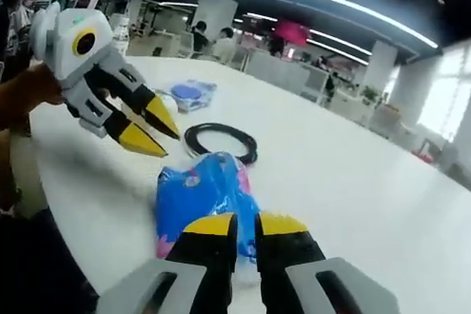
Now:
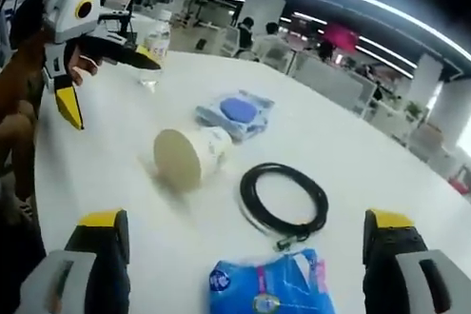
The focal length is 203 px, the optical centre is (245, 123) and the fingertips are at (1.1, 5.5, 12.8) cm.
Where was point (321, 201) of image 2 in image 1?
[251, 144]
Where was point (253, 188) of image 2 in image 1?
[195, 137]
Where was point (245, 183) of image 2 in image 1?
[188, 134]
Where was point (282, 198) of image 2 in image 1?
[219, 143]
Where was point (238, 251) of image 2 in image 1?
[178, 165]
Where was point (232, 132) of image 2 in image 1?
[179, 105]
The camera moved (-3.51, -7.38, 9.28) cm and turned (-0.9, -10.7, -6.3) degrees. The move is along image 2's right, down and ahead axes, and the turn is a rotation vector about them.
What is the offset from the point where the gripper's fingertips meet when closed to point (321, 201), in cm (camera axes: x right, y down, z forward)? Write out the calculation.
In image 1: (251, 144)
Lens distortion: too large to triangulate
Estimated depth ≈ 26.5 cm
Right of the camera ≈ 11.0 cm
Down from the camera ≈ 11.4 cm
From the fingertips = (right, down, depth) − fingertips = (11.0, 11.4, 26.5) − (1.1, 5.5, 12.8) = (9.9, 5.9, 13.7) cm
Between the fingers? no
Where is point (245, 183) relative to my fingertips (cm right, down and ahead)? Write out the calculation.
In image 1: (188, 134)
Lens distortion: small
With the camera's turn undone = (188, 134) rotated by (0.9, 10.7, 6.3) degrees = (227, 126)
Parallax in y = 126 − 183 = -57 px
Pixels from centre = 126 − 123 = 3 px
Depth = (focal length × move down − pixels from centre × move ahead) ÷ parallax = (203 × (-7.38) − 3 × 9.28) ÷ (-57) = (-1498.14 − 27.84) ÷ (-57) = -1525.98 ÷ (-57) = 26.8 cm
Right of the camera ≈ -0.1 cm
Down from the camera ≈ 8.2 cm
From the fingertips = (right, down, depth) − fingertips = (-0.1, 8.2, 26.8) − (1.1, 5.5, 12.8) = (-1.2, 2.7, 14.0) cm
Between the fingers? no
